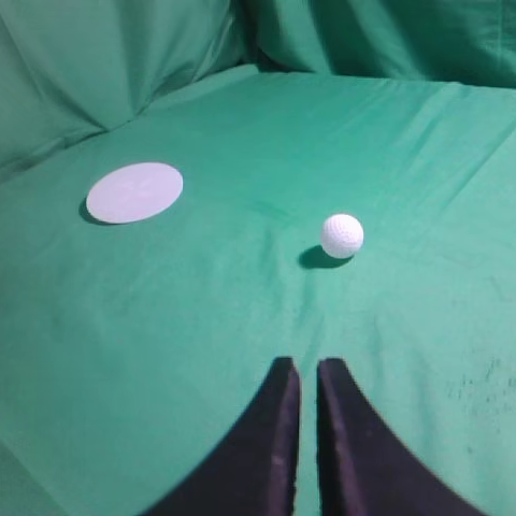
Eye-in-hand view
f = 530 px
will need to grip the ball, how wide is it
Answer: about 3.7 cm
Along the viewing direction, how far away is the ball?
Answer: about 47.0 cm
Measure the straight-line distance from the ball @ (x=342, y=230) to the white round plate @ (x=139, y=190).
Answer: about 34.0 cm
